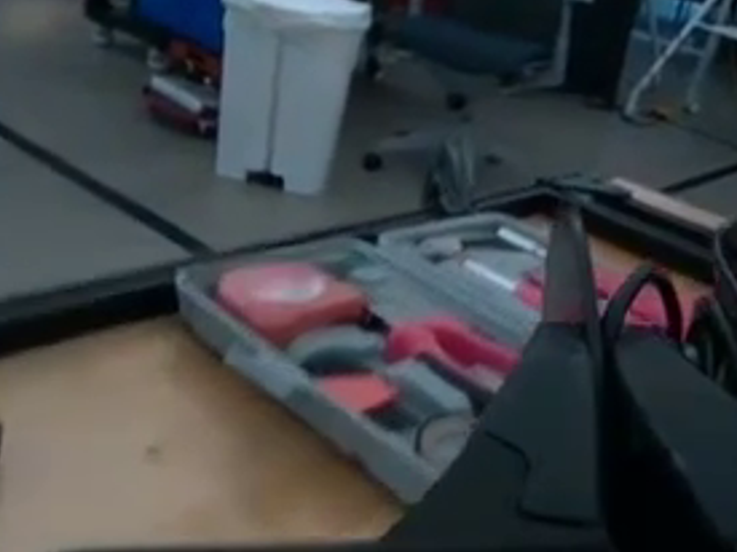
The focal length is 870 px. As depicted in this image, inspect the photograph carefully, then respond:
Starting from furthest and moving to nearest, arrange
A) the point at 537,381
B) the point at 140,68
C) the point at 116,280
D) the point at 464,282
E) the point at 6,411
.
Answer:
the point at 140,68
the point at 464,282
the point at 116,280
the point at 6,411
the point at 537,381

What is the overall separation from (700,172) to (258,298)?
335.4cm

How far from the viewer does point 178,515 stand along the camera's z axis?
32.7 cm

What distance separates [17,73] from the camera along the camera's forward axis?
11.547ft

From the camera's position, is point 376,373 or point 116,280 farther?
point 116,280

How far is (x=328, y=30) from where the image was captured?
101.42 inches

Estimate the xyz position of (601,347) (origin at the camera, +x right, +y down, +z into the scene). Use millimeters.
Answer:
(26, 8, 94)

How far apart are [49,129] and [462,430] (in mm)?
2911

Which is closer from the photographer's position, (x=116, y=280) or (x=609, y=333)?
(x=609, y=333)

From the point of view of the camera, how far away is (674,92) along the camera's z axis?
436.1 centimetres

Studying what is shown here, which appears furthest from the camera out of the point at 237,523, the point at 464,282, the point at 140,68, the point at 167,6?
the point at 140,68

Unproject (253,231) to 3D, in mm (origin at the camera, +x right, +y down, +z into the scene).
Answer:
(-308, -127, 2518)

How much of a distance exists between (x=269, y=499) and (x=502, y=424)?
0.901 ft

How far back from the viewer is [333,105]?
106.96 inches

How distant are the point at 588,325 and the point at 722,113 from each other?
14.840ft

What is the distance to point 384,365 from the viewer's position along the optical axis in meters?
0.413

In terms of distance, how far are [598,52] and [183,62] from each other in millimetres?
1743

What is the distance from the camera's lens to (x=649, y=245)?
0.630 metres

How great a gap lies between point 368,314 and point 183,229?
6.849 ft

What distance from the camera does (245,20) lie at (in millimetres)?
2630

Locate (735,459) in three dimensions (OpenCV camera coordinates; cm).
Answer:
(2.9, 1.5, 6.6)

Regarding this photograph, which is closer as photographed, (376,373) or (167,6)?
(376,373)

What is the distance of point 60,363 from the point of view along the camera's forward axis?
1.317ft
